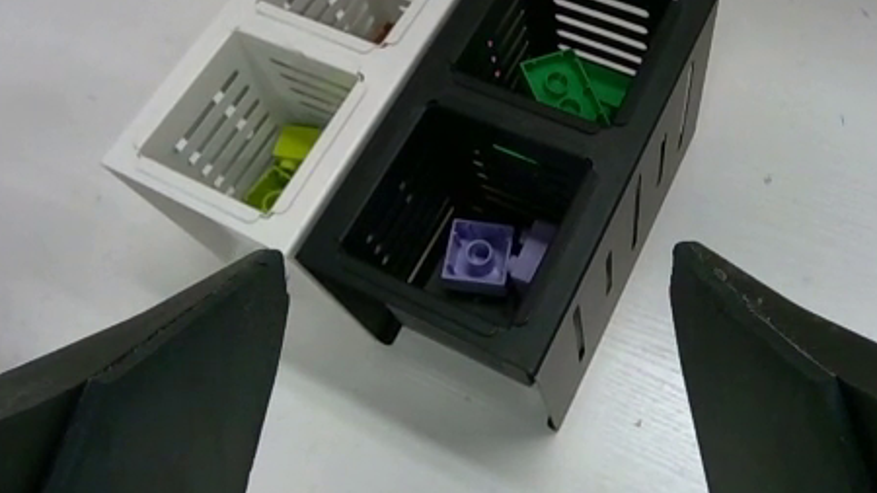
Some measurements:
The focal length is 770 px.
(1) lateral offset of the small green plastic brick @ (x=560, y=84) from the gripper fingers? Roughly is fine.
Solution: Close to 4 cm right.
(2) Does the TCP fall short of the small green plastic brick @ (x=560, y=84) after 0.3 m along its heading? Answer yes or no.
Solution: no
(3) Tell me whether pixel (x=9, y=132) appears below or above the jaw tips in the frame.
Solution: Pixel (x=9, y=132) appears above the jaw tips in the frame.
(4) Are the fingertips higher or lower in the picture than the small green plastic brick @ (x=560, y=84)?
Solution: The fingertips are lower in the picture.
